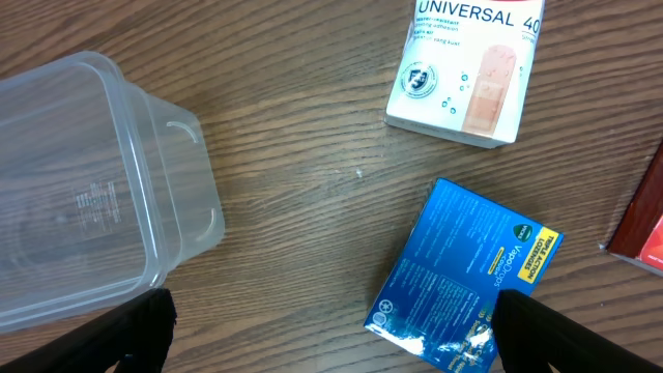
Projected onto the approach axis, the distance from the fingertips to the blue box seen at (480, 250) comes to 4.0 in.
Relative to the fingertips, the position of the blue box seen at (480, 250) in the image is higher.
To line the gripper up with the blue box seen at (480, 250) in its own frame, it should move 3.7 in right and 2.0 in down.
